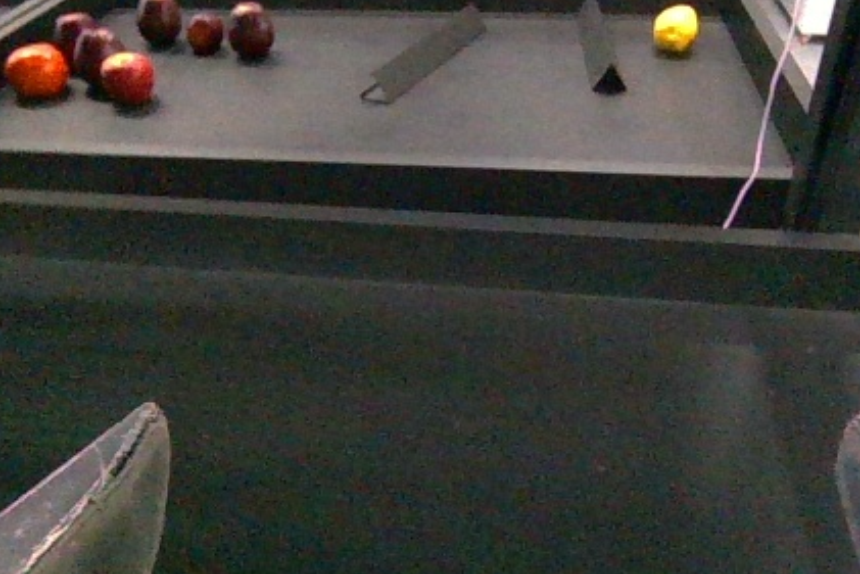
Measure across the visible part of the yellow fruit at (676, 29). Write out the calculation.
Actual size: about 8.4 cm
Endpoints: (676, 5), (676, 58)
Size in the image = 58 - 5 = 53 px
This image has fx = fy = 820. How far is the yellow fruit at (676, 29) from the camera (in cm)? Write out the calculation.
Distance from the camera = focal length * actual size / size in the image = 820 * 8.4 / 53 = 130.0 cm
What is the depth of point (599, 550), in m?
0.55
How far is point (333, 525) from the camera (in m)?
0.57
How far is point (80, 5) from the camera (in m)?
1.47
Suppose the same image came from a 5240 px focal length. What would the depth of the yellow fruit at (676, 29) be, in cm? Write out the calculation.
Distance from the camera = focal length * actual size / size in the image = 5240 * 8.4 / 53 = 830.5 cm
